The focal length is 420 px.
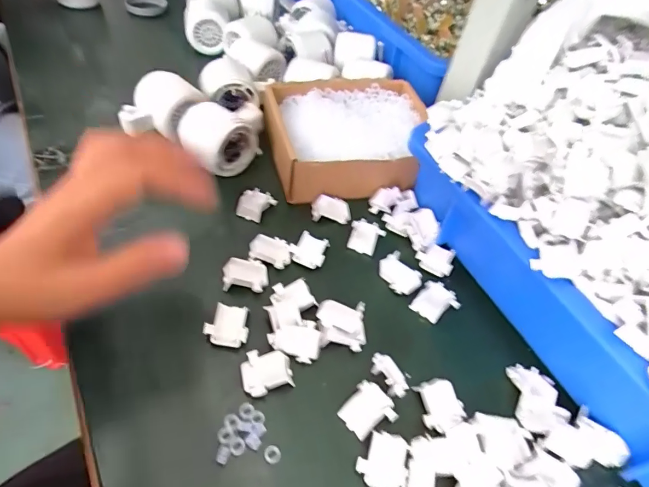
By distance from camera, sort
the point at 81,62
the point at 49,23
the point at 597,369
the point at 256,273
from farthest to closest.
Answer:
the point at 81,62
the point at 49,23
the point at 256,273
the point at 597,369

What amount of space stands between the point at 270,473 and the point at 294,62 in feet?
1.38

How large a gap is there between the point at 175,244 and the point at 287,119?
26.4cm

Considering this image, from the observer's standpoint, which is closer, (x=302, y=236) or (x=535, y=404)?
(x=535, y=404)

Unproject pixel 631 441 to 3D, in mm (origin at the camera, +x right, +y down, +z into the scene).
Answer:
(192, 124, 262)

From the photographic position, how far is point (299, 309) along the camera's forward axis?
0.32 meters

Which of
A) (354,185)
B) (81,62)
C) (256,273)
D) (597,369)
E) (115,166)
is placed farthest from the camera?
(81,62)

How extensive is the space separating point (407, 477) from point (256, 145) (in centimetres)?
32.4

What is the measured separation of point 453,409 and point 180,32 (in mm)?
573

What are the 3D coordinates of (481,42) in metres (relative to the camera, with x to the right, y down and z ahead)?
(0.153, -0.196, 0.407)

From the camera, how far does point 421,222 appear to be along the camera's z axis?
1.266 feet

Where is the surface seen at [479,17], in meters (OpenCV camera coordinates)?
(0.148, -0.216, 0.400)

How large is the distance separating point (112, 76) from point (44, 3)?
0.401ft

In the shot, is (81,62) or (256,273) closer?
(256,273)

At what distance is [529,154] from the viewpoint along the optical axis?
296 mm

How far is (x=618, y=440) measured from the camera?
0.27 metres

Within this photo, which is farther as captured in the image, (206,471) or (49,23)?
(49,23)

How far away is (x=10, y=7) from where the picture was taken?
1.817 ft

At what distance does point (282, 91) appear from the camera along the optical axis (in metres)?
0.45

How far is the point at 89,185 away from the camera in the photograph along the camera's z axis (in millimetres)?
239

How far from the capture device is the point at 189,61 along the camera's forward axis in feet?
1.94

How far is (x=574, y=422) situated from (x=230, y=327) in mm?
243

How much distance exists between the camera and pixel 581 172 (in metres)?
0.28
